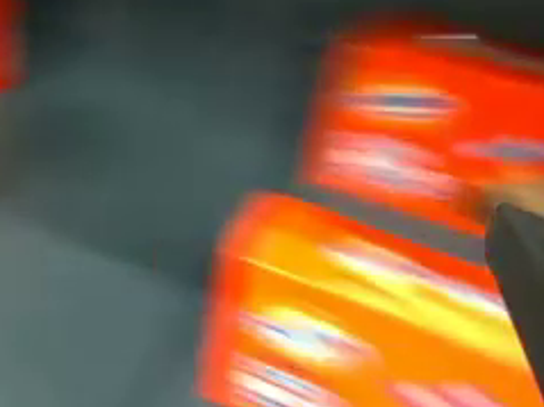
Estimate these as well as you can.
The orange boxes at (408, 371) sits 11.5 in from the camera.
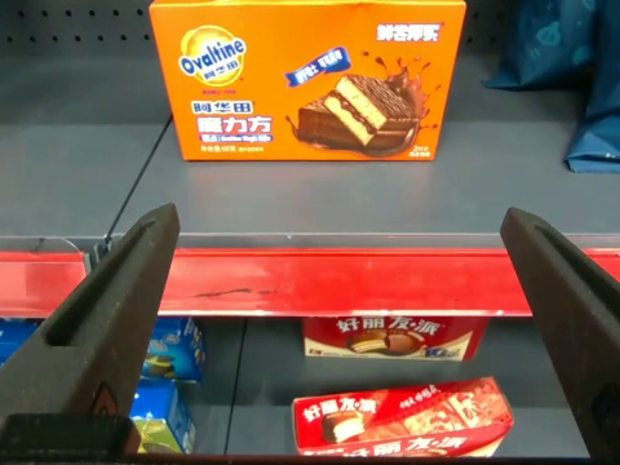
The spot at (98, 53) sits 18.4 in from the camera.
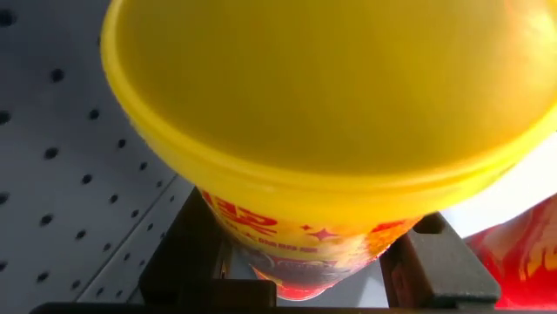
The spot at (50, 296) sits 5.9 in from the camera.
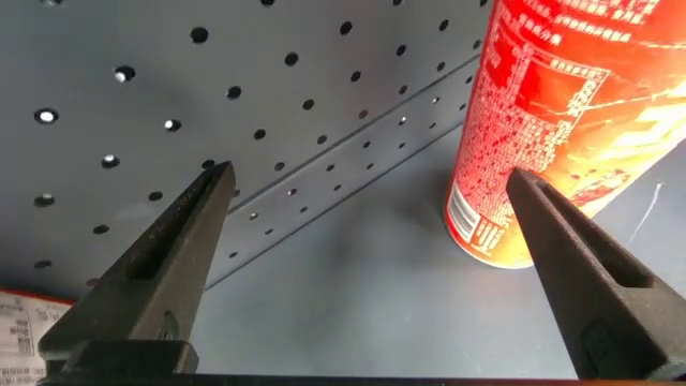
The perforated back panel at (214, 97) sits 4.9 in from the camera.
